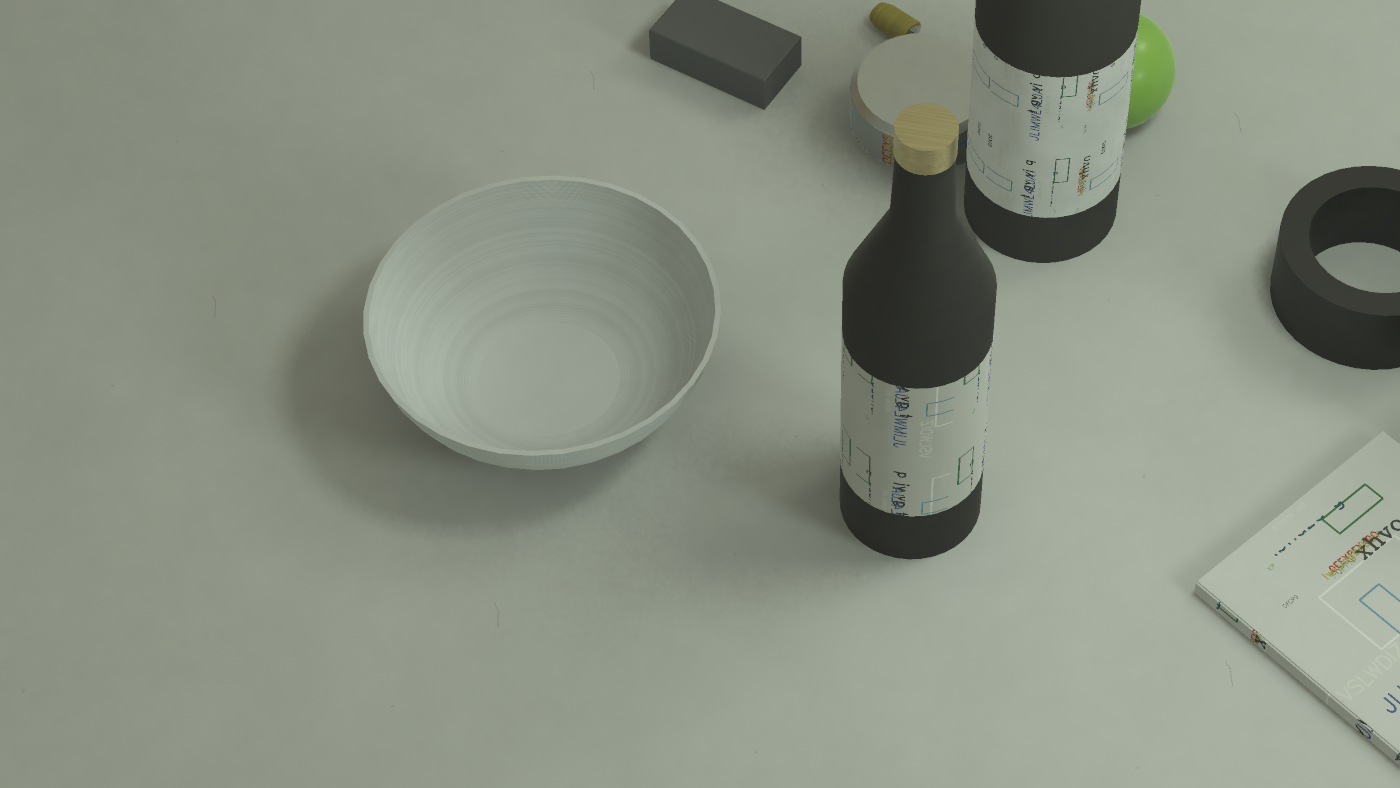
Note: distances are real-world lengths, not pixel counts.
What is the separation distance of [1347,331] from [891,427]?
296 millimetres

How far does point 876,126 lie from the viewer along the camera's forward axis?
1850 millimetres

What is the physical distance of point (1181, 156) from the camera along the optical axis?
1.871 metres

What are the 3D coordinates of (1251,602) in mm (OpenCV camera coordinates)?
(287, 109, 1672)

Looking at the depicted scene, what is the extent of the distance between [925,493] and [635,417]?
18.3 centimetres

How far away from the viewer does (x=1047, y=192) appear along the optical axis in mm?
1776

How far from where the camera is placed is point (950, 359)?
1.572m

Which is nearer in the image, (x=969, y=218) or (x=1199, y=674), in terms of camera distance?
(x=1199, y=674)

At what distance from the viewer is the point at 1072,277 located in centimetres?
181.9

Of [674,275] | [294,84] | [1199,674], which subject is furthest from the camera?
[294,84]

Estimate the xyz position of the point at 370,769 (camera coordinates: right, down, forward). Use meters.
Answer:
(-0.168, 0.192, 1.636)

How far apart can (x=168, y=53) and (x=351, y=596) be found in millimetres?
419

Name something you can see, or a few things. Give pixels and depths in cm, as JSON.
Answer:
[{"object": "bottle", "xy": [916, 356], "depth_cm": 156.5}, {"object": "bowl", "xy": [542, 321], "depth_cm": 180.4}]

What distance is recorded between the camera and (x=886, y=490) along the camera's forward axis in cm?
166.0

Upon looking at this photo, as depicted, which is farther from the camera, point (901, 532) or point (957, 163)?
point (957, 163)

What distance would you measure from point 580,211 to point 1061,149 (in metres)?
0.271

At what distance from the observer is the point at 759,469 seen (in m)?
1.744

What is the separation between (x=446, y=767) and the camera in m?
1.636
